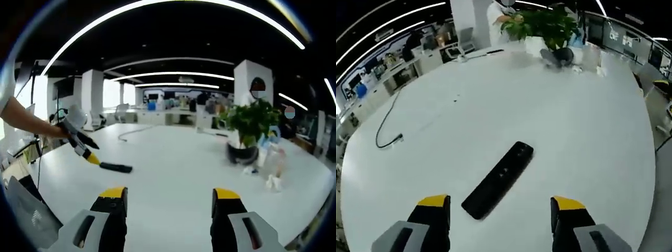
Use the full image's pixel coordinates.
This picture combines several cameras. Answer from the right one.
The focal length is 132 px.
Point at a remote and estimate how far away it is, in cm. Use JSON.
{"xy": [498, 179], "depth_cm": 19.5}
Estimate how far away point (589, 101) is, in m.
0.31
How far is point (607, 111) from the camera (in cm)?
27.8
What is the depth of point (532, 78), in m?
0.43
